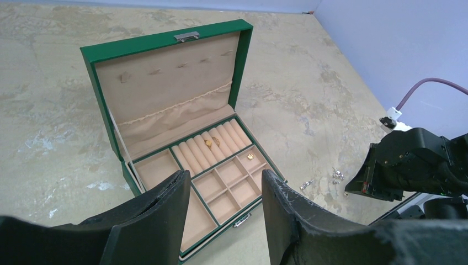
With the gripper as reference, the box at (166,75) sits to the left.
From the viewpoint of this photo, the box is 0.323 metres away.
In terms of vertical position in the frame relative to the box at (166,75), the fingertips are further down.
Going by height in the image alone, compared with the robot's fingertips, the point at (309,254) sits lower.
